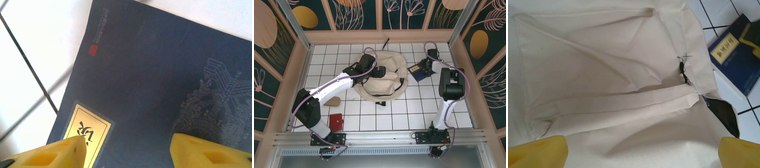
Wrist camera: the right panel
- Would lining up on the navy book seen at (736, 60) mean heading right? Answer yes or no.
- Yes.
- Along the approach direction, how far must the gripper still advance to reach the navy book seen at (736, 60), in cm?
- Around 28.2 cm forward.
